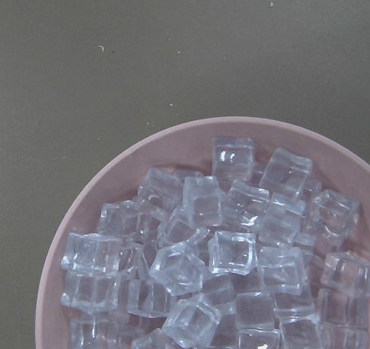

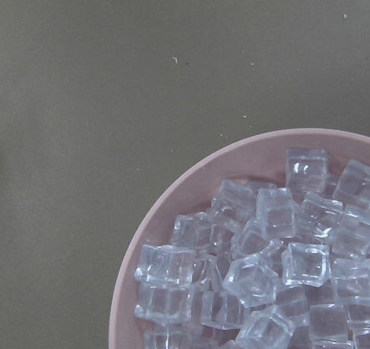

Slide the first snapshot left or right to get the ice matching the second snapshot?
right
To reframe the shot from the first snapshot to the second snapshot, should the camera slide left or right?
left
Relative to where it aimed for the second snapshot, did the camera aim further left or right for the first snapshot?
right
